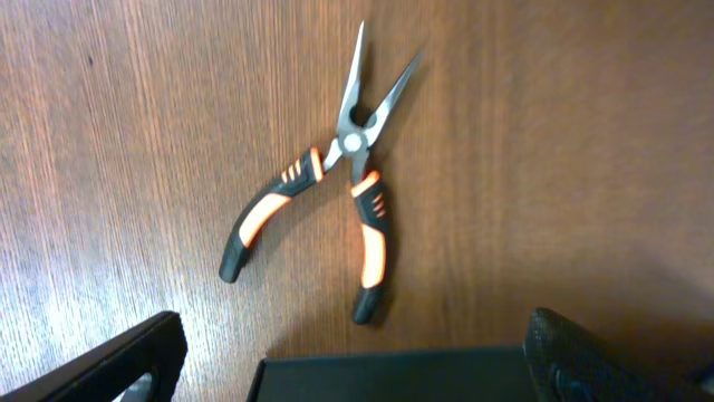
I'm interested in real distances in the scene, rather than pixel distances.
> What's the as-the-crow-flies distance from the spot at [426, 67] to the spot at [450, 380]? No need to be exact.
18cm.
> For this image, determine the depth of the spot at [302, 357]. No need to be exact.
23cm.
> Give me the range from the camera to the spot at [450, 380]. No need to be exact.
21cm.
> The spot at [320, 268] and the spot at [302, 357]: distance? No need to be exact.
6cm.
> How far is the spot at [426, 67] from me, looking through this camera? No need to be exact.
20cm.
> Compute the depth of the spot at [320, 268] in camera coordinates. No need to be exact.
22cm.
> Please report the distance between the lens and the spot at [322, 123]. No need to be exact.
20cm.
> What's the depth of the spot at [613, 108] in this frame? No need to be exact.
21cm.
